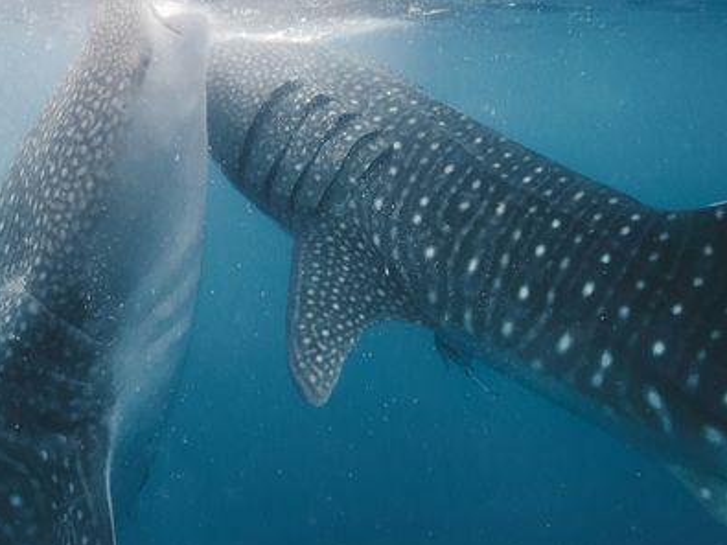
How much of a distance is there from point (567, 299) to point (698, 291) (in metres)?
0.55

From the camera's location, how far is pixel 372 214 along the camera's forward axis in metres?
4.24

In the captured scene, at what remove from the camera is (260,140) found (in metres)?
4.82

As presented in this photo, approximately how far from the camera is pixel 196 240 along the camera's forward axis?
380 cm

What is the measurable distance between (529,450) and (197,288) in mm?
25507

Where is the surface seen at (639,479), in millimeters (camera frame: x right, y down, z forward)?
(8967, 6874, 24757)

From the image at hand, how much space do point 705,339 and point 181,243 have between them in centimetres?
249

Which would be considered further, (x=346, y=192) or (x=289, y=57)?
(x=289, y=57)

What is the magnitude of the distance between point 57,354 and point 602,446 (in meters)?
28.6

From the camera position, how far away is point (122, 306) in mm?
3360

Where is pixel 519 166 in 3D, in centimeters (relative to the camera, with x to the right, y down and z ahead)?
(82, -57, 399)

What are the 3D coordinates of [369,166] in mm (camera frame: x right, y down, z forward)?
(18, -633, 4306)

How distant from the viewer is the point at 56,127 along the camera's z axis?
3.33m

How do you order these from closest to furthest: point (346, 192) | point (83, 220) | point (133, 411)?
point (83, 220) < point (133, 411) < point (346, 192)

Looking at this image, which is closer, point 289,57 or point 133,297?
point 133,297

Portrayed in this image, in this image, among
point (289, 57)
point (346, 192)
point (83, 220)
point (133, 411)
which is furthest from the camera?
point (289, 57)

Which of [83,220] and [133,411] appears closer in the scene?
[83,220]

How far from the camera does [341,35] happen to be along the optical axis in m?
21.4

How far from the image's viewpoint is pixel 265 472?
81.7 feet

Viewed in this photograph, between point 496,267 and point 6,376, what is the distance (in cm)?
252

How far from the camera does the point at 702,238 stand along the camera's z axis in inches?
135

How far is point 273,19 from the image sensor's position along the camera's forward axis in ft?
58.5

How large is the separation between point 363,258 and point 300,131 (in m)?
1.00
